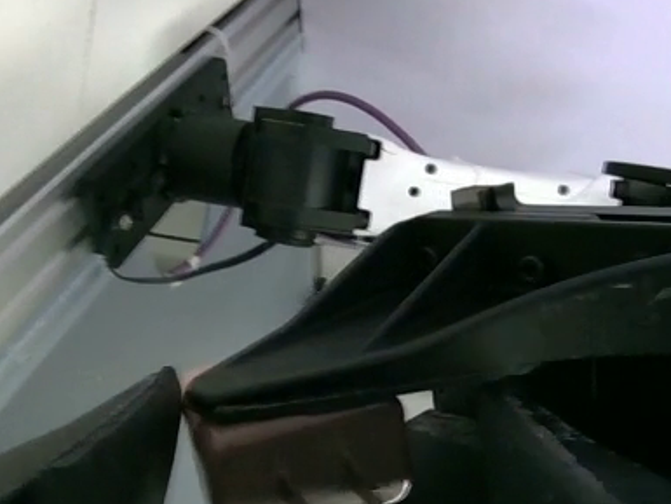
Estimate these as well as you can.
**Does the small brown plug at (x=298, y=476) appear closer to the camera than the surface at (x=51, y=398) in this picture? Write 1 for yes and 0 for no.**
1

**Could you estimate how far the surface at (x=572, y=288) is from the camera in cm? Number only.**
12.5

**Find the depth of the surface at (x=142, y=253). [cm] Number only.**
50.3

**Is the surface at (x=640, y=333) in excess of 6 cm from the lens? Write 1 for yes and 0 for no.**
1

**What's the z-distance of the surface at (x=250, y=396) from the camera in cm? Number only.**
12.7

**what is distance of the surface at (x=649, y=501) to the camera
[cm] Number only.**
7.8

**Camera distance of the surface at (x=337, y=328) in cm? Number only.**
15.2

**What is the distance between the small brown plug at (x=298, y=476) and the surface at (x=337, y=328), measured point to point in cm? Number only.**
3.7

